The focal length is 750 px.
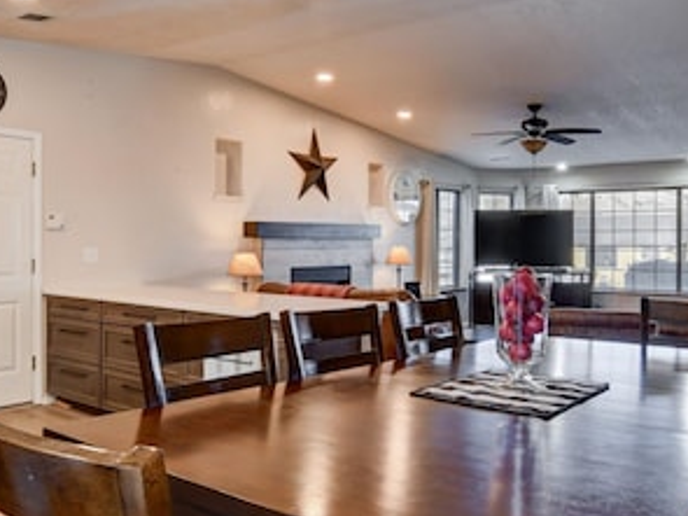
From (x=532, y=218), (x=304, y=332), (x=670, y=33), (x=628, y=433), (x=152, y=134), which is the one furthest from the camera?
(x=532, y=218)

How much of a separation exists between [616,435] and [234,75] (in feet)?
19.7

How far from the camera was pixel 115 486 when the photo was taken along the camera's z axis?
713 millimetres

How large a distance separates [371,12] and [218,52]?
5.45ft

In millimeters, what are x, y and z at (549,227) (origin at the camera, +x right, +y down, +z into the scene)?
(2890, -437, 10545)

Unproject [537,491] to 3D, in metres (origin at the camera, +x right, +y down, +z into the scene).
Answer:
(0.29, 0.35, 1.13)

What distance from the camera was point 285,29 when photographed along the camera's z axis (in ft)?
17.1

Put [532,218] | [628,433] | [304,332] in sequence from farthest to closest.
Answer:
1. [532,218]
2. [304,332]
3. [628,433]

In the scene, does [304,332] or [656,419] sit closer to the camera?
[656,419]

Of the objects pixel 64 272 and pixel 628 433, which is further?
pixel 64 272

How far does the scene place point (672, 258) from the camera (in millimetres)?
10599

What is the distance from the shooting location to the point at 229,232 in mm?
6971

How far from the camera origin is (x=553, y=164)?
10913 millimetres

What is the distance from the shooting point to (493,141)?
30.3ft

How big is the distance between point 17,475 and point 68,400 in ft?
16.2

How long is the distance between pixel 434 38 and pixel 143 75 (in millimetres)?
2426

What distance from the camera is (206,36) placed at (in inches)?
211

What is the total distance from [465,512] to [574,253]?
10720mm

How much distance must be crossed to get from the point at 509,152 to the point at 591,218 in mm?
2006

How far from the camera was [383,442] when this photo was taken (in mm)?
1399

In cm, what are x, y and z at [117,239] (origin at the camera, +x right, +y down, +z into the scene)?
(-181, -16, 599)

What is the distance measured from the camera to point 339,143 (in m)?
8.31

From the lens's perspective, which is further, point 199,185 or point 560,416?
point 199,185
